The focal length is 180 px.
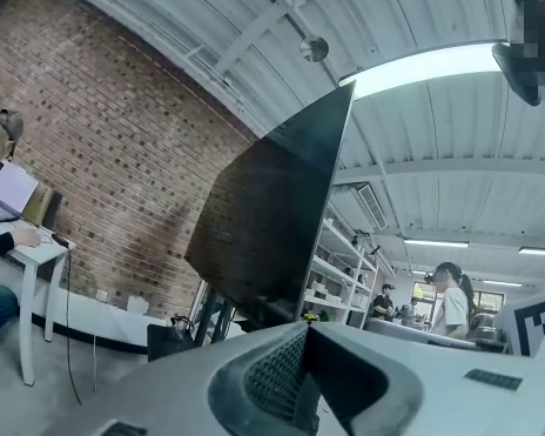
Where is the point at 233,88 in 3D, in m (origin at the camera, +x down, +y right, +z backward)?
(-1.311, -0.432, -1.631)

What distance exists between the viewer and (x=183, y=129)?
1.50 m

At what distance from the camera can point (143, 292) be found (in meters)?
1.26

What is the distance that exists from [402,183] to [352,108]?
1.26 metres

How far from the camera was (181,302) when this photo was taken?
1.45 meters

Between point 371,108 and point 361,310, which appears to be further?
point 361,310

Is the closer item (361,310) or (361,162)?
(361,162)

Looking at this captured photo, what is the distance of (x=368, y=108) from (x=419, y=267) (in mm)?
4625

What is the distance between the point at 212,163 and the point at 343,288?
3099mm

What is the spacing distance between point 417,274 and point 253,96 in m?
5.67

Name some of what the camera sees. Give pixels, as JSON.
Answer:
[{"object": "white desk", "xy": [28, 255]}, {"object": "screen", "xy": [268, 215]}]

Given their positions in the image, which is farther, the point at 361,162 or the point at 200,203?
the point at 361,162

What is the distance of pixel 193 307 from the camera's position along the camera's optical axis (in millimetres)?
1465

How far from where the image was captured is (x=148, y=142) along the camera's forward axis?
132.0 cm

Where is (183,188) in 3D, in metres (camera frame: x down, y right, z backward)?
(-0.264, -0.780, -1.522)

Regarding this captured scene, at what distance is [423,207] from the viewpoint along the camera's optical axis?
7.016 ft

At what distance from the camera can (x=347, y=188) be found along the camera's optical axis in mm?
2322

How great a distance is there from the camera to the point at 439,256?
10.035 feet
